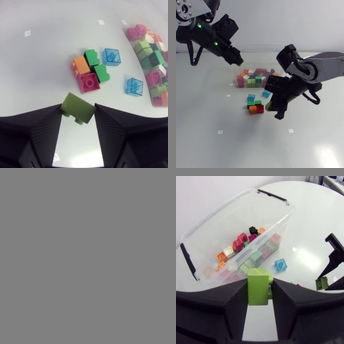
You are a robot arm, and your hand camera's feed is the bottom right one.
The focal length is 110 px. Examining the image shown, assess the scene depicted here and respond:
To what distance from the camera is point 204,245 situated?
0.991 feet

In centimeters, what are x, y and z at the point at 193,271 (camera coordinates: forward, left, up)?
(17.5, 12.8, -2.5)

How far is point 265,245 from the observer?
0.27m

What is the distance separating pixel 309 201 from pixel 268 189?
0.29 metres

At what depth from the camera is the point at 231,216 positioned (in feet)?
1.03

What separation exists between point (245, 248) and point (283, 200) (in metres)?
0.17

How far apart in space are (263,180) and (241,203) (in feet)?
1.66

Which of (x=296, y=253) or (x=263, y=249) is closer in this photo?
(x=263, y=249)

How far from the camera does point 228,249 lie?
0.38m

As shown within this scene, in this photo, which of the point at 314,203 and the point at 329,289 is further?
the point at 314,203

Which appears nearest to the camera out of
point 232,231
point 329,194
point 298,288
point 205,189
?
point 298,288

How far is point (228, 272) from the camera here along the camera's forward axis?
182mm

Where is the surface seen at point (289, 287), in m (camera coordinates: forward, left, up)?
(0.074, -0.021, -0.020)

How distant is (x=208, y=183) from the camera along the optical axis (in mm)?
376

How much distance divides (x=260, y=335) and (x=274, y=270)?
21.9 cm

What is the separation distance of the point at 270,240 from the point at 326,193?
2.264ft

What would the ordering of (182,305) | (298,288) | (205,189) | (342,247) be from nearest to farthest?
(182,305) < (298,288) < (342,247) < (205,189)

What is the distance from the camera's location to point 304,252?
0.37 m

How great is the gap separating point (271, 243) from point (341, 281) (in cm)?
20.9

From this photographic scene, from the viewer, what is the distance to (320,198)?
0.52 meters

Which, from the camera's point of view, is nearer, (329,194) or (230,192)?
(230,192)

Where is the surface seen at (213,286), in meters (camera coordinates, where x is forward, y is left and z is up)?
(0.175, 0.083, -0.050)

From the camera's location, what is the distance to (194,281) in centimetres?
35.9
